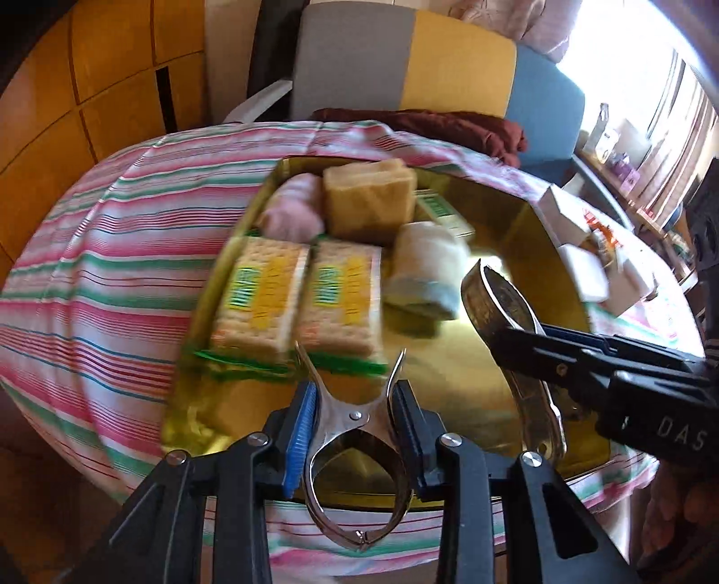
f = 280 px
Guess how far the spot at pixel (301, 421) is from the lens. Give it in centimeters.
9.0
Is the spot at pixel (525, 233) nearer than 20cm to the camera or not?
No.
At what distance from the camera does the spot at pixel (447, 435) appear? Give it in centimeters.
7.8
What's the camera's distance to the spot at pixel (126, 384)? Give it in centimeters.
15.2
Who is nearer to the camera, the spot at pixel (209, 408) or the spot at pixel (390, 79)?
spot at pixel (209, 408)
How far away from the viewer does the spot at pixel (317, 319) sit? Give it in centimeters.
17.0
